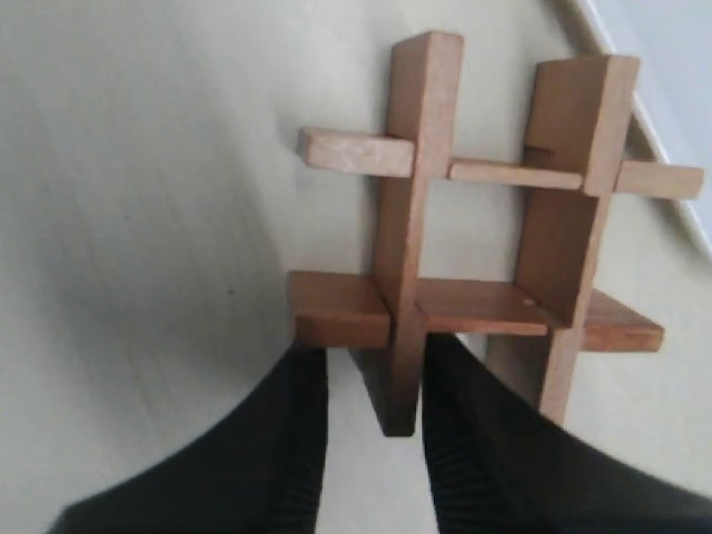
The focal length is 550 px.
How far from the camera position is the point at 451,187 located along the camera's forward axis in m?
0.122

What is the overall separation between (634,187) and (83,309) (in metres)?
0.111

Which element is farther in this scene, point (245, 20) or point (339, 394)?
point (339, 394)

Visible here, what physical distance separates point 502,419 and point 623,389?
0.281 ft

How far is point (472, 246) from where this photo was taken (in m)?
0.127

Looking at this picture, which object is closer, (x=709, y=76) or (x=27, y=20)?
(x=27, y=20)

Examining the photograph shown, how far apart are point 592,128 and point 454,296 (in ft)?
0.139

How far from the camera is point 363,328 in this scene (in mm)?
103

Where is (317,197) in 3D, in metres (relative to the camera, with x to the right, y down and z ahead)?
(-0.008, -0.010, 0.117)

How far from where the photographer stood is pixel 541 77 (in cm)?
11.7

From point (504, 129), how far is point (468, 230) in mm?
24

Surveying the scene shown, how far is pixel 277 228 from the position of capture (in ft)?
0.385

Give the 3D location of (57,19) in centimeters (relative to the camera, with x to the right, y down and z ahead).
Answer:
(-5.4, -4.1, 10.0)

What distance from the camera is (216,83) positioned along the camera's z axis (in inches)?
4.23

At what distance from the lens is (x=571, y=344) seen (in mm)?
108

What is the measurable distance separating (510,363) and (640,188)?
46 mm

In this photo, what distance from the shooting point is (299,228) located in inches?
4.65

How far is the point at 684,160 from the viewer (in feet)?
0.404

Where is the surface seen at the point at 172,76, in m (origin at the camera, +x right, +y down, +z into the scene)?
(-0.035, -0.032, 0.106)

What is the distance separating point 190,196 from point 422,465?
89 millimetres

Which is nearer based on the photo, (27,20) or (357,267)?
(27,20)
